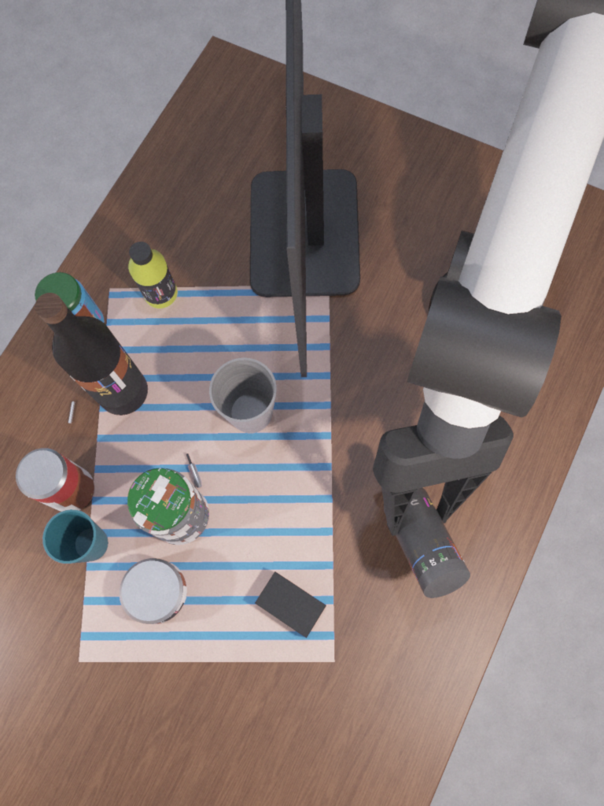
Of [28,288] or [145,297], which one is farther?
[28,288]

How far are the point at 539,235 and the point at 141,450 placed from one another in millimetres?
643

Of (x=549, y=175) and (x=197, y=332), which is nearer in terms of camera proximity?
(x=549, y=175)

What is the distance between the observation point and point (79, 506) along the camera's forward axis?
101.7 cm

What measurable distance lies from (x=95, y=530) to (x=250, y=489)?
0.219 meters

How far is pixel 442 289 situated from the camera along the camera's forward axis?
26.07 inches

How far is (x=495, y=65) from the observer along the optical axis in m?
1.990

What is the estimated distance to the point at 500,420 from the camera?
807 mm

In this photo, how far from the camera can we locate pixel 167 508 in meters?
0.889

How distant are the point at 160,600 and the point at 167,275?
17.98 inches

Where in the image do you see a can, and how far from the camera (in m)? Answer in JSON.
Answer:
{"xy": [152, 591], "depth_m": 0.965}

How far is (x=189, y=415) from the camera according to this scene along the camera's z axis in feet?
3.515

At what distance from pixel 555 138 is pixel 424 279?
0.493 metres

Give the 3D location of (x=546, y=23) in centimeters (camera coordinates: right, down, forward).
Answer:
(21.5, -33.3, 64.3)

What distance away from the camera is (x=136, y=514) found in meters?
0.888

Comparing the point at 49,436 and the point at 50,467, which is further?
the point at 49,436

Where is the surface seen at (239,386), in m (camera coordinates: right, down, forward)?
(-0.089, -0.024, 1.044)

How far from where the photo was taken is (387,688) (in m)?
0.954
